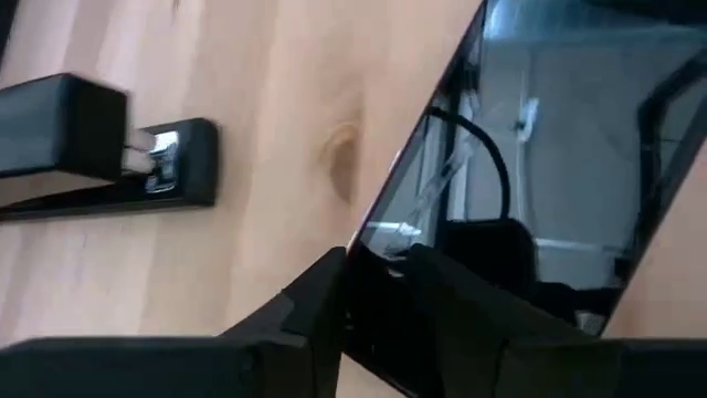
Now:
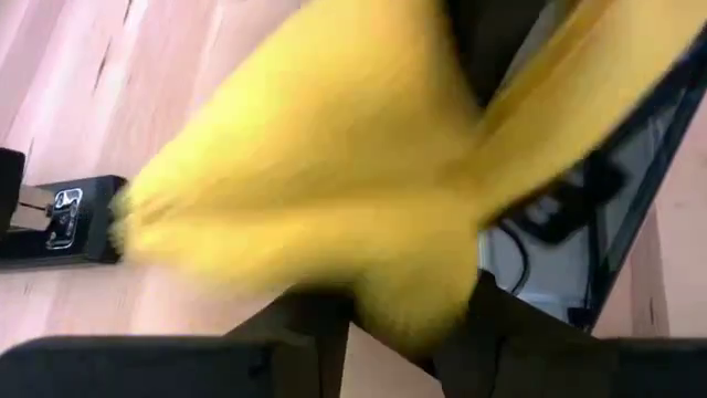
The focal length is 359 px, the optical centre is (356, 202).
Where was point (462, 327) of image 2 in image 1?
on the gripper
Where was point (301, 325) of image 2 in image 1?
on the gripper
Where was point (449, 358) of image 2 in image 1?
on the gripper
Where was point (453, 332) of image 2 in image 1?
on the gripper
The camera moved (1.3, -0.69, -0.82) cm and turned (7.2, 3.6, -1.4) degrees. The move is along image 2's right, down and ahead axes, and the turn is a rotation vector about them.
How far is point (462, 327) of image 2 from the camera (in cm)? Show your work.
Match in image 1: it moves with the camera, so can't triangulate
Estimated depth ≈ 7.3 cm
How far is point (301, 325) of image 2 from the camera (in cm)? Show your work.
Match in image 1: it moves with the camera, so can't triangulate
Estimated depth ≈ 6.1 cm
